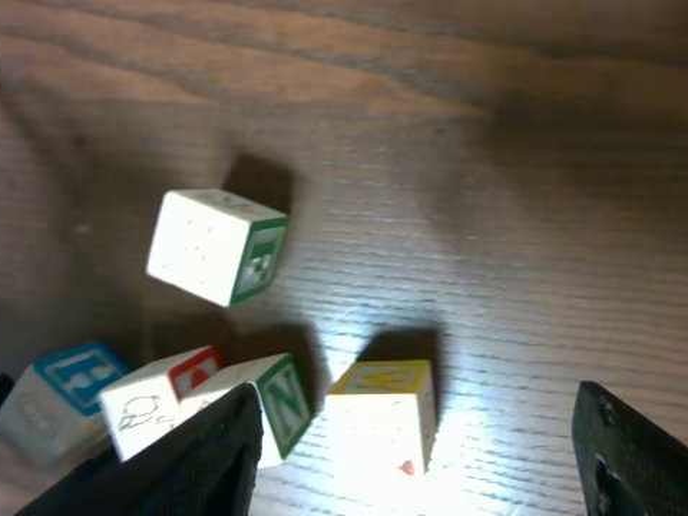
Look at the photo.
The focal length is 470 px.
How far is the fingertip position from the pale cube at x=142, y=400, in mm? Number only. 116
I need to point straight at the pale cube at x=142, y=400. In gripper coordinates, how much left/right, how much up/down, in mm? 94 to the left, 42 down
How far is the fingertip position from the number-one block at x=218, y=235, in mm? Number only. 89
